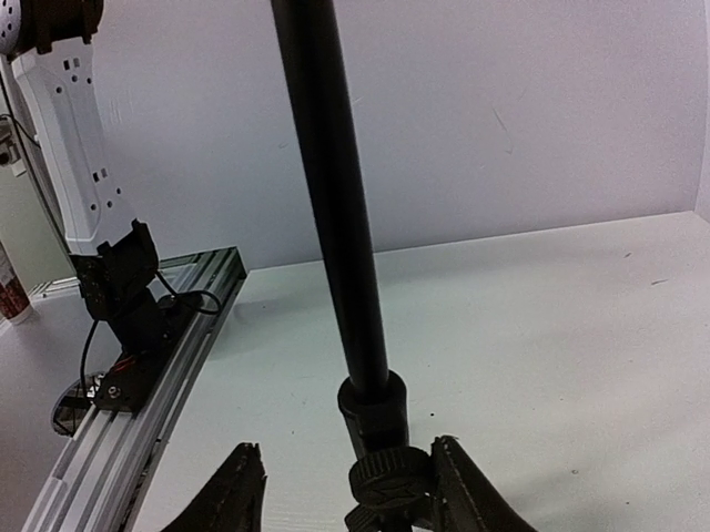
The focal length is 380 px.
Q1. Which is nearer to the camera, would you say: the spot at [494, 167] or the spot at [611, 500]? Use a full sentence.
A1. Weighing the spot at [494, 167] against the spot at [611, 500] for camera distance, the nearer is the spot at [611, 500].

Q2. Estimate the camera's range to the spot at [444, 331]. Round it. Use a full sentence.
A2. The distance from the camera to the spot at [444, 331] is 36 cm.

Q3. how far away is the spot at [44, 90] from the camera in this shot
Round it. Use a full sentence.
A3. Along the camera's viewing axis, the spot at [44, 90] is 22 cm out.

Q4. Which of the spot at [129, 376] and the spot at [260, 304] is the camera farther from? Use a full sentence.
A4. In terms of distance to the camera, between the spot at [129, 376] and the spot at [260, 304] the larger belongs to the spot at [260, 304].

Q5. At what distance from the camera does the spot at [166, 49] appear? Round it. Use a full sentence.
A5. The camera is separated from the spot at [166, 49] by 41 cm.

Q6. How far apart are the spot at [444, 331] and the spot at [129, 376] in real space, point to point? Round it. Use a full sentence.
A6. The straight-line distance between the spot at [444, 331] and the spot at [129, 376] is 33 cm.

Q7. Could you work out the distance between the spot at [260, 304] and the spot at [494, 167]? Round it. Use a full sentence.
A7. The straight-line distance between the spot at [260, 304] and the spot at [494, 167] is 35 cm.

